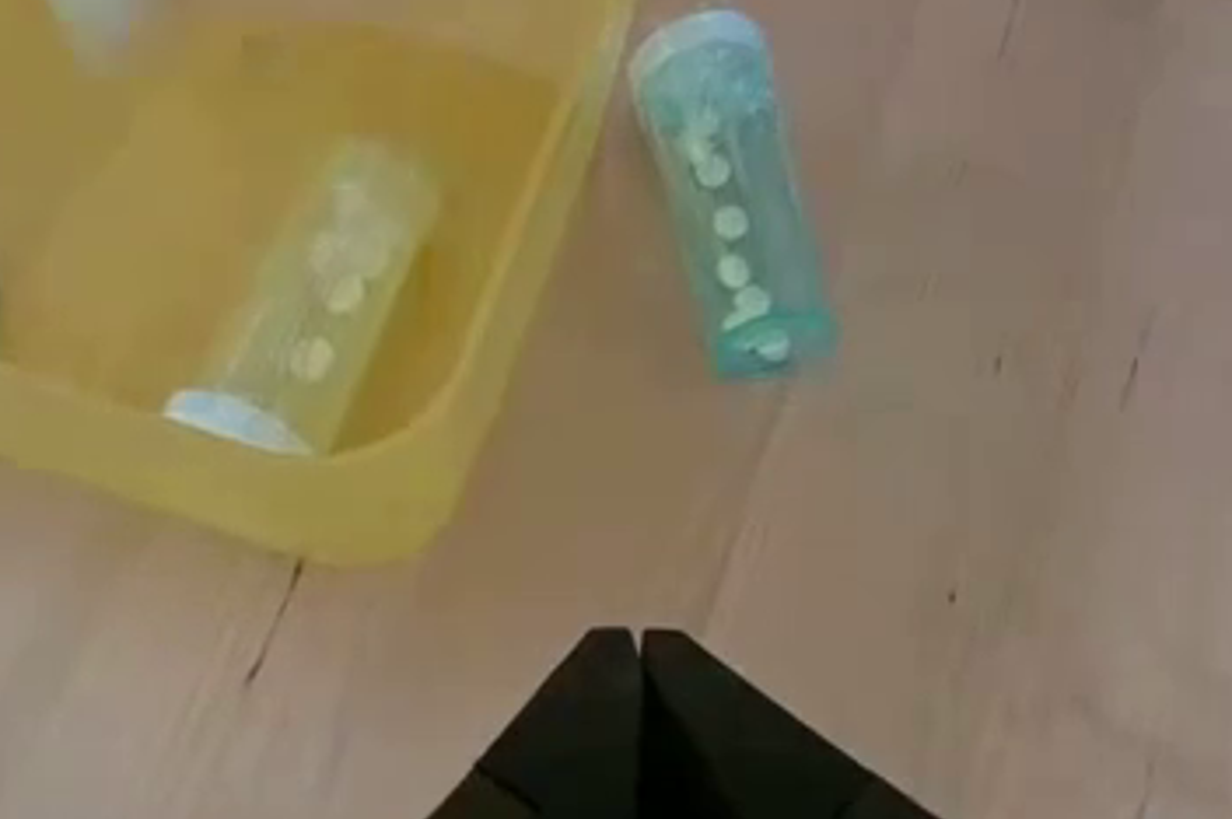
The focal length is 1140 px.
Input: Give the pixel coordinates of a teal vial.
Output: (722, 190)
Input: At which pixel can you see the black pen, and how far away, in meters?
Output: Not in the image
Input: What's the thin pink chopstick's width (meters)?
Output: Can't see any thin pink chopstick
